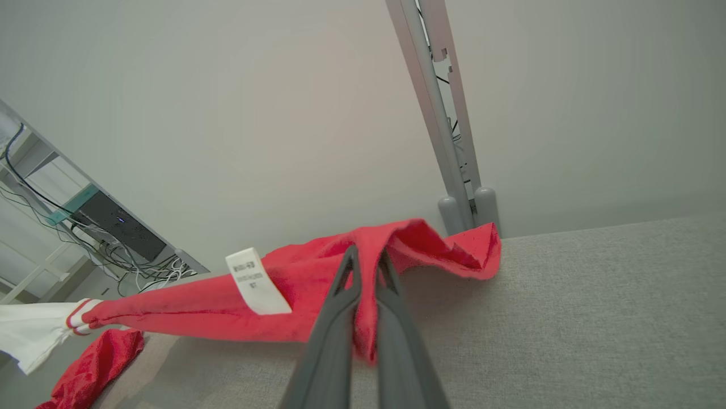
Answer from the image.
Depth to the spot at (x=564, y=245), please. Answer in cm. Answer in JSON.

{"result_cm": 26.5}

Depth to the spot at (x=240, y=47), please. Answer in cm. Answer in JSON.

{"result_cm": 37.2}

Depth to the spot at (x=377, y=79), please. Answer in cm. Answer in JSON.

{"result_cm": 36.7}

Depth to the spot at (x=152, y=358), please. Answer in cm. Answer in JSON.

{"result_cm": 38.2}

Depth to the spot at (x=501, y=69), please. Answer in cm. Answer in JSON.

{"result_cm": 33.2}

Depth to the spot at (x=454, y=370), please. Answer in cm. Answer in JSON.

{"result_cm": 21.6}

